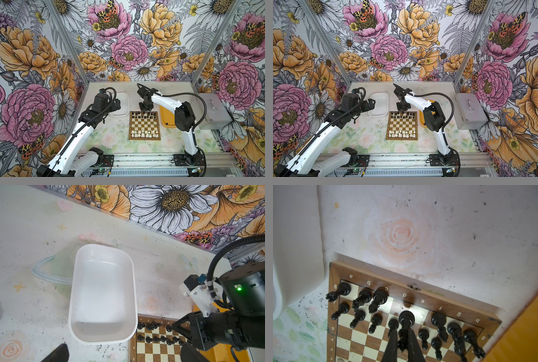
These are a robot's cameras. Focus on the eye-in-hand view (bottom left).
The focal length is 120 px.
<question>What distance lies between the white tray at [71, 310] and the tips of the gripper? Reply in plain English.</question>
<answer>The white tray at [71, 310] is 19.8 centimeters away.</answer>
